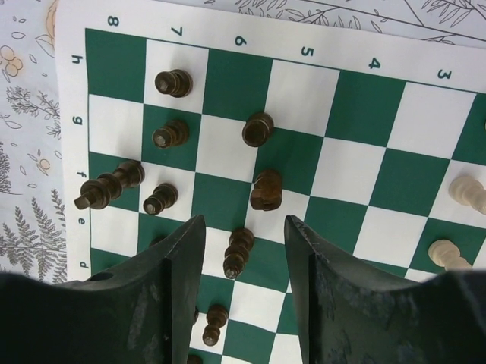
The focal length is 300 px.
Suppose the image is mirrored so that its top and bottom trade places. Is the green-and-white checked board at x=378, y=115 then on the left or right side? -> Right.
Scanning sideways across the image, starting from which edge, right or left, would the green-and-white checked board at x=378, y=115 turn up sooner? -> Right.
